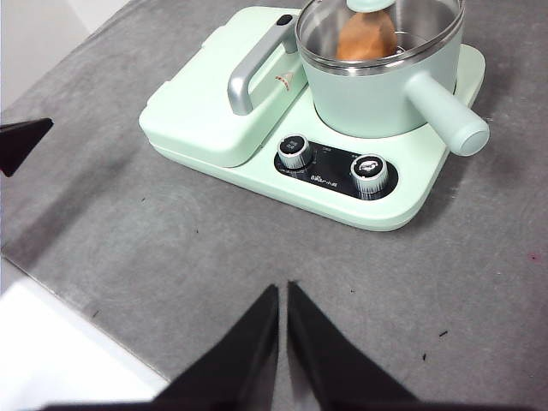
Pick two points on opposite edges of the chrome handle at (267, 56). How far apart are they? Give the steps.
Real span ≈ 12.2 cm
Endpoints: (231, 105), (294, 20)
Span in pixels = √((294 - 231)² + (105 - 20)²) = 106 px
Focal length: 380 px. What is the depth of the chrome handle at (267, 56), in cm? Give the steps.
Depth = focal length × real span / span in pixels = 380 × 12.2 / 106 = 43.7 cm
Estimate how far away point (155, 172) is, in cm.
54.6
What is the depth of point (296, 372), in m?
0.103
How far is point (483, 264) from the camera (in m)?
0.352
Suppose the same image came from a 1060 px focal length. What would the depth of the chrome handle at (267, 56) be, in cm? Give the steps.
Depth = focal length × real span / span in pixels = 1060 × 12.2 / 106 = 122.0 cm
